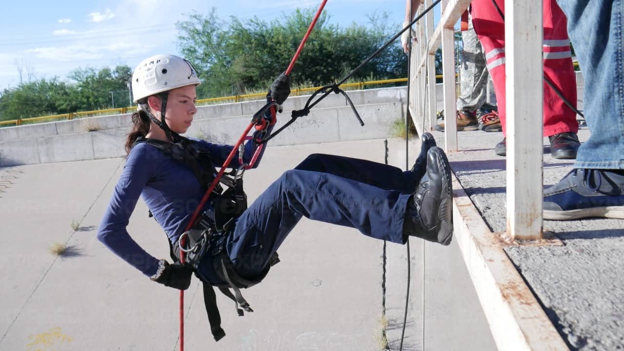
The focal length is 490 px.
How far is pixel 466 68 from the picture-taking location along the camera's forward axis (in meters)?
6.46

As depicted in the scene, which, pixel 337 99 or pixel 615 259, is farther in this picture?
pixel 337 99

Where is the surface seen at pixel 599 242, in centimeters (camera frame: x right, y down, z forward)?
(95, 22, 163)

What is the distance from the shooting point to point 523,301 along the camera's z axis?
4.15 feet

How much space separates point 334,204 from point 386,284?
4271mm

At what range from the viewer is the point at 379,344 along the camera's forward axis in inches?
219

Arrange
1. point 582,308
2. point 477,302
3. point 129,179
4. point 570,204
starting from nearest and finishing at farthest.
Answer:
point 582,308 → point 570,204 → point 129,179 → point 477,302

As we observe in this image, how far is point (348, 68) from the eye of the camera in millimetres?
22891

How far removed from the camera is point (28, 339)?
678 cm

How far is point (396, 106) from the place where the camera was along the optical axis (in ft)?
32.6

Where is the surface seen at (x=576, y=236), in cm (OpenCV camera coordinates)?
(90, 21, 168)

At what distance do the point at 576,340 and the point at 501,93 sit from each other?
2.01m

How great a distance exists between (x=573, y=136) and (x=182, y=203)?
2288mm

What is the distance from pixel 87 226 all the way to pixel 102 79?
90.0 ft

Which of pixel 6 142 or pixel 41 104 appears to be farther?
pixel 41 104

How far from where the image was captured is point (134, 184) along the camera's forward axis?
2.49 m

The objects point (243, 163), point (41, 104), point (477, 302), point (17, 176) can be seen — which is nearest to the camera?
point (243, 163)

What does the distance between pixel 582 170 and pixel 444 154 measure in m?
0.53

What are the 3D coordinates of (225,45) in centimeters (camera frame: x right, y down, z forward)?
(-456, -692, 2614)

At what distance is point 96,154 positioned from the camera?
11414mm

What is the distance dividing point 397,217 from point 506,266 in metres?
0.68

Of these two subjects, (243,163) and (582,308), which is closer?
(582,308)

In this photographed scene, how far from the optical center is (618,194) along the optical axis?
70.5 inches
